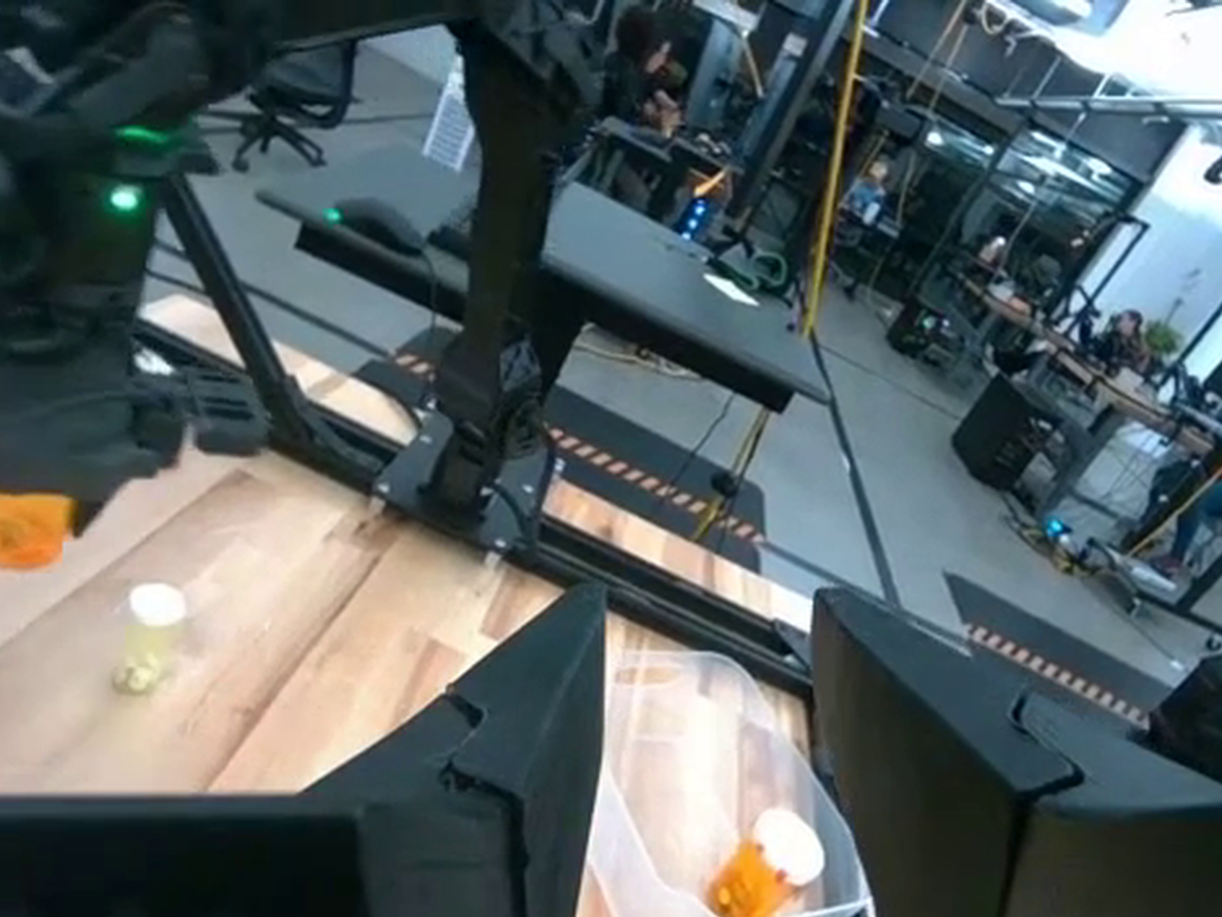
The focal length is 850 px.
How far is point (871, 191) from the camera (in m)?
5.807
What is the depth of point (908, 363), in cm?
617.6
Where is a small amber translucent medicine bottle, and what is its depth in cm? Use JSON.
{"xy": [777, 863], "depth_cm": 49.1}
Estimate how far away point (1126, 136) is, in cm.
544.5
